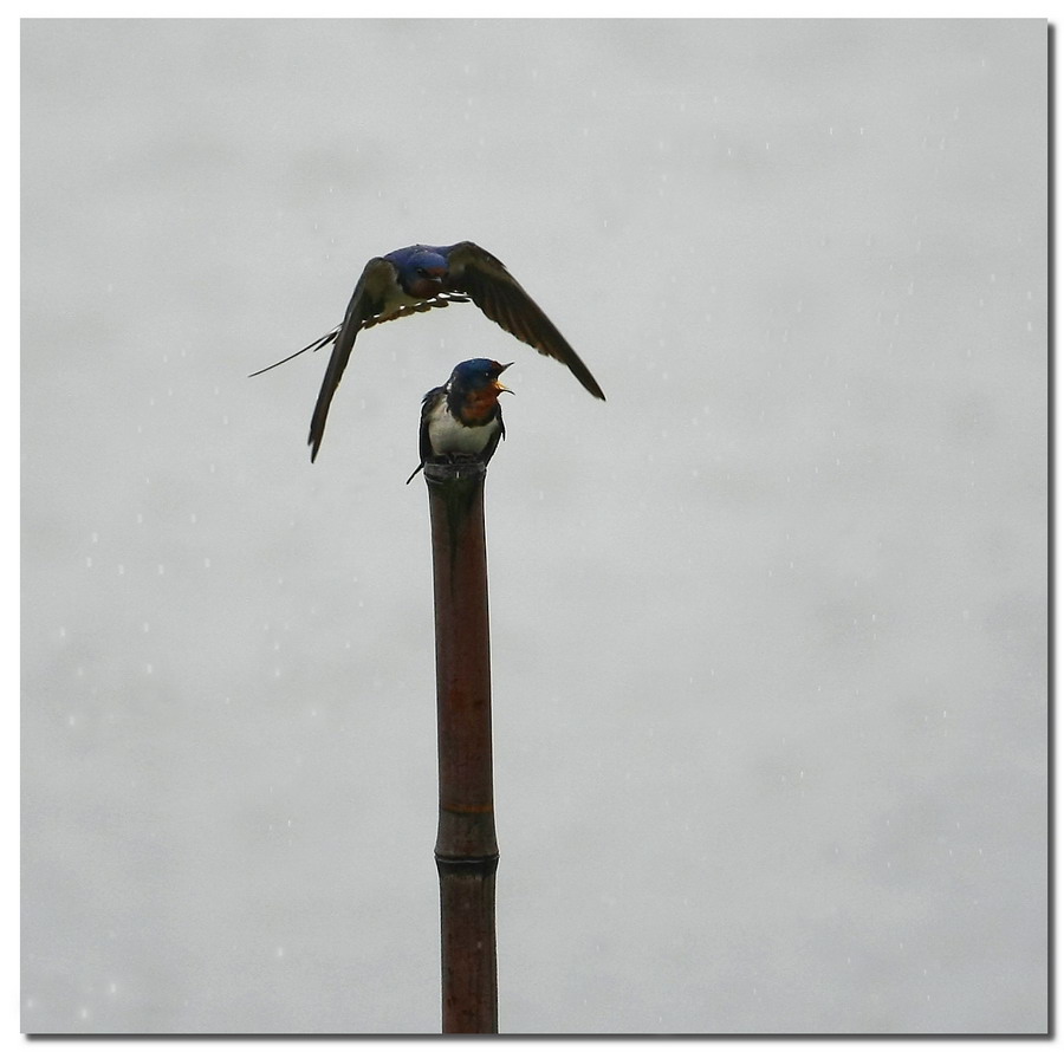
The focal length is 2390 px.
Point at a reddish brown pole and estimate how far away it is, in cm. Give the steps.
Position in the image: (462, 747)
Edges: (458, 463), (472, 1031)
Span in pixels = √((472 - 458)² + (1031 - 463)²) = 568 px
Actual span ≈ 32.0 cm
Depth = focal length × actual span / span in pixels = 2390 × 32.0 / 568 = 134.6 cm
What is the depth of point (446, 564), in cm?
133.9
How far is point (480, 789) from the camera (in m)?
1.353
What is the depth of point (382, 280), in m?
1.396
